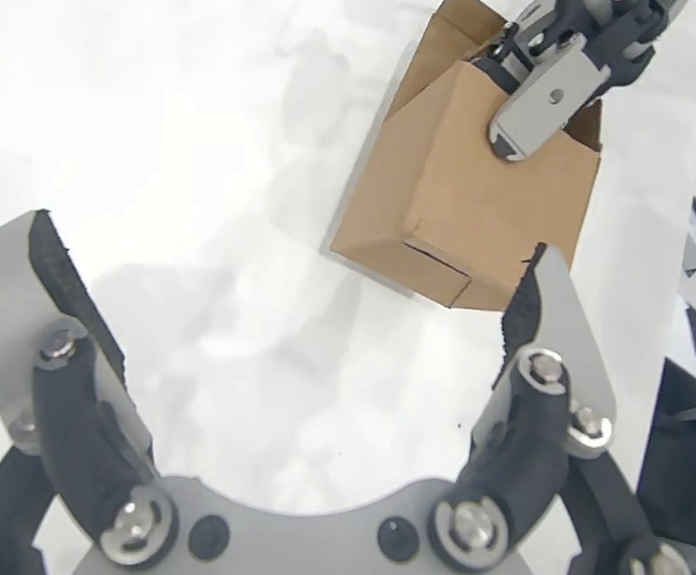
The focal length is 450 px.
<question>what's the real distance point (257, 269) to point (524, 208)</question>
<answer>Looks like 137 millimetres.</answer>
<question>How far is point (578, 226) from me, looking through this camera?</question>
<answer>The camera is 196 millimetres from point (578, 226).</answer>
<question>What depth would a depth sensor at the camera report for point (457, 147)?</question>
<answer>Looks like 173 millimetres.</answer>
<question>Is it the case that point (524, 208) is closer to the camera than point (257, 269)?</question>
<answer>yes</answer>
